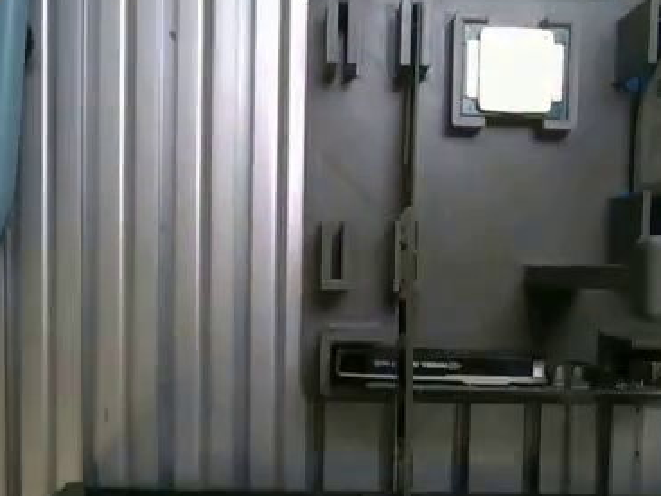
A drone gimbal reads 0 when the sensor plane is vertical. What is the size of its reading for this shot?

86 deg

